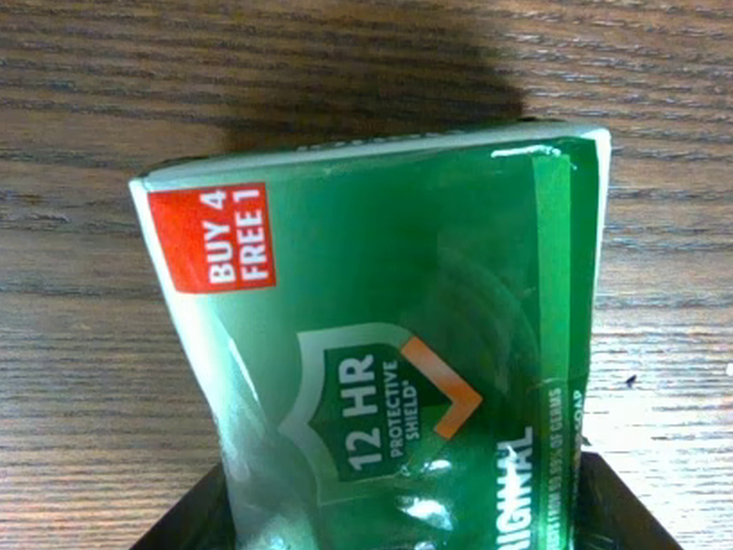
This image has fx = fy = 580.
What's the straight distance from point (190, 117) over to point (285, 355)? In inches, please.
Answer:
1.7
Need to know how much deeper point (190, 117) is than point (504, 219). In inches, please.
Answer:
0.9
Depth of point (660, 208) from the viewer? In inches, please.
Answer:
3.8
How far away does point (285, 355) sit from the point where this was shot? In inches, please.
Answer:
2.5
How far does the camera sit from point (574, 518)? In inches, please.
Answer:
3.0
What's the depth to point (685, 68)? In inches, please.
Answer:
3.5
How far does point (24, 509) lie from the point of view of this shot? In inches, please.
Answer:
4.0
